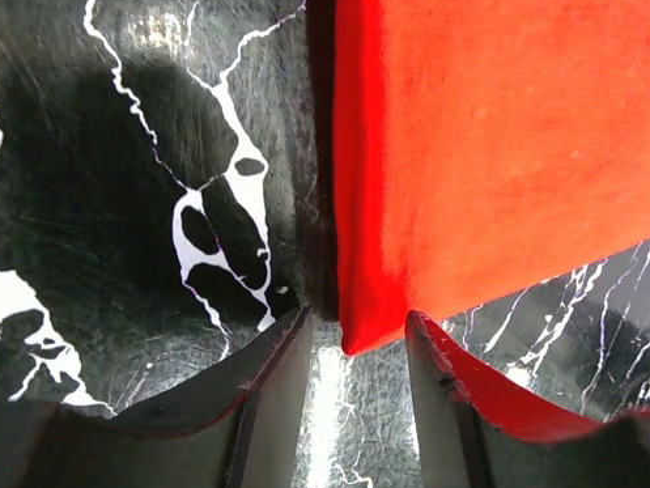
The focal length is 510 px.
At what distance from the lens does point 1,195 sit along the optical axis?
0.342ft

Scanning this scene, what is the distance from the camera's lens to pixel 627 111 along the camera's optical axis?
0.556 feet

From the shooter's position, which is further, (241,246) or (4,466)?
(241,246)

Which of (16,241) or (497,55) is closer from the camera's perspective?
(16,241)

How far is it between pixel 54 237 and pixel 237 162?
0.139ft

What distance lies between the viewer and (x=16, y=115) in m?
0.100

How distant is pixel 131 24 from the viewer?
4.03 inches

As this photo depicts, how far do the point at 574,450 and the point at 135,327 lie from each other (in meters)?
0.111

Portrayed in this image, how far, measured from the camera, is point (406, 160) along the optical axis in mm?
137

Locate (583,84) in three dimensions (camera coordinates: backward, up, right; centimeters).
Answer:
(-15.5, 5.0, 8.1)

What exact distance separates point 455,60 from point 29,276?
11.3 cm

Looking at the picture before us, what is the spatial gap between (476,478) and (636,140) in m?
0.165

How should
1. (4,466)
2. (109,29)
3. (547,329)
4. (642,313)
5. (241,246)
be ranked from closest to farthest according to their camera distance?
(4,466), (109,29), (241,246), (547,329), (642,313)

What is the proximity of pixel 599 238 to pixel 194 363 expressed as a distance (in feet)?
0.514

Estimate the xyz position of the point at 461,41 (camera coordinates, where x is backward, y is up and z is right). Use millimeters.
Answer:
(-130, 52, 35)

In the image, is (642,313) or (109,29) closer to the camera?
(109,29)

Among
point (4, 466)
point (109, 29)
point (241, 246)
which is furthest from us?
point (241, 246)

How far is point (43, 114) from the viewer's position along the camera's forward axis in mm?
102

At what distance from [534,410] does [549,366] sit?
0.184m

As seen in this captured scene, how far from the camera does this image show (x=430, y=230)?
0.151m

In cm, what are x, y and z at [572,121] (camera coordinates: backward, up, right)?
(-15.9, 4.0, 7.9)

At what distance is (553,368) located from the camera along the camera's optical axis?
0.242 meters

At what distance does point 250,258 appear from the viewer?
13.6 cm
